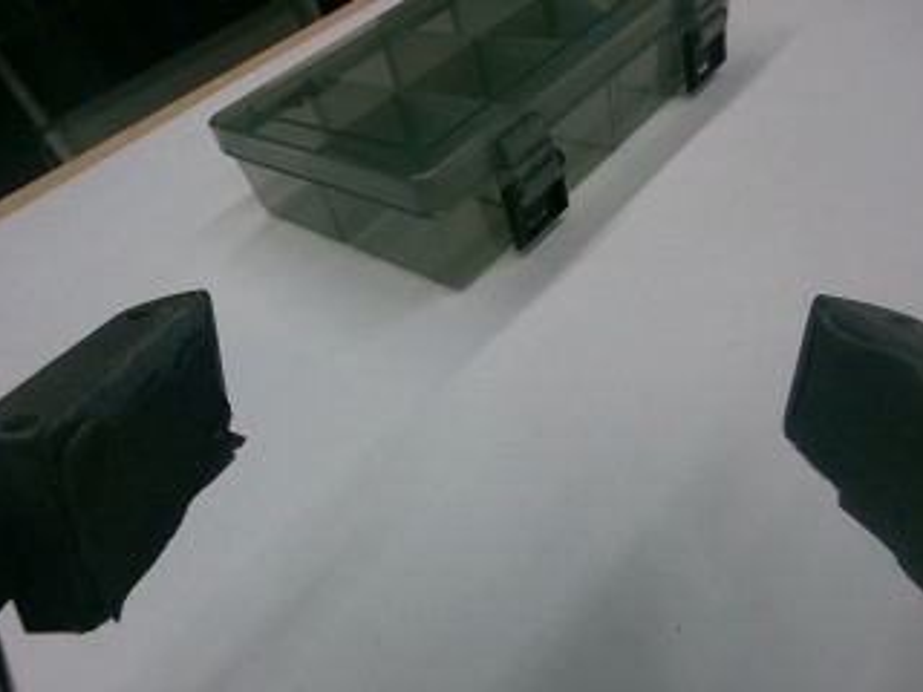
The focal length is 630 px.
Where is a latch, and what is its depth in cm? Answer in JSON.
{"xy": [526, 154], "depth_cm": 20.0}
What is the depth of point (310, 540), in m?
0.16
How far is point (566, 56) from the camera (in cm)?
21.7
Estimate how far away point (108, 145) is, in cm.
46.3
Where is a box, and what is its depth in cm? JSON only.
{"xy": [552, 76], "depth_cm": 21.0}
